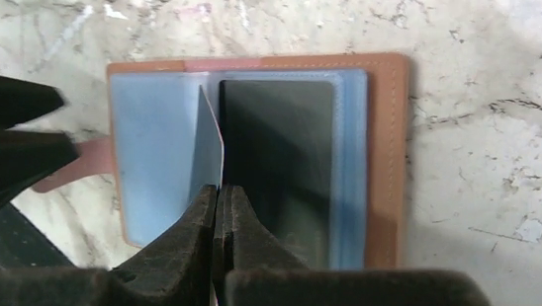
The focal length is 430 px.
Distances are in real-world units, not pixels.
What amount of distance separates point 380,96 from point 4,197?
156 millimetres

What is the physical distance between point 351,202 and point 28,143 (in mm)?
127

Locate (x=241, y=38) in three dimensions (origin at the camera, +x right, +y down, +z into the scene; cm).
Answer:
(-1.3, -4.9, 18.0)

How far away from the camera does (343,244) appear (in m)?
0.165

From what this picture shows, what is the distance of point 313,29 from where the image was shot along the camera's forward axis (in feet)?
0.532

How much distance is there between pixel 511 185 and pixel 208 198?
9.3cm

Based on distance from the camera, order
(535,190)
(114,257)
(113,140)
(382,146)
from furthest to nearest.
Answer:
(114,257) → (113,140) → (382,146) → (535,190)

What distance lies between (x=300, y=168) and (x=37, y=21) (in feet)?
0.686

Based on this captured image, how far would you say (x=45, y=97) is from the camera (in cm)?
19.2

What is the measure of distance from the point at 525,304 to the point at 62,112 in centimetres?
25.8

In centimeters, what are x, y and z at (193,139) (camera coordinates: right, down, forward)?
(-3.7, -0.6, 20.1)

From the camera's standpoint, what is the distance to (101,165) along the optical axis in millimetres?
251

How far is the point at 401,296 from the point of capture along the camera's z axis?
1.32 inches

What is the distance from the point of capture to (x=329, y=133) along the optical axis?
0.161 meters

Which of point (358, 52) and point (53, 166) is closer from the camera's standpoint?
point (358, 52)

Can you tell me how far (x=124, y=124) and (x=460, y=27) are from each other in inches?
6.59

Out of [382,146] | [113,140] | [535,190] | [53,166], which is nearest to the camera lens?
[535,190]

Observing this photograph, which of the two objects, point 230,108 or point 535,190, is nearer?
point 535,190

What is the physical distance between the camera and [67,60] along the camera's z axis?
0.829ft

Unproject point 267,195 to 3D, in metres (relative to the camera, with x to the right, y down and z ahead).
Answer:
(-0.002, 0.018, 0.178)

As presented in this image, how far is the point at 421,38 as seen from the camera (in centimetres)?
14.2

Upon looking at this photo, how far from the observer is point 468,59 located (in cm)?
13.6

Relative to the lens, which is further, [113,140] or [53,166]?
[113,140]
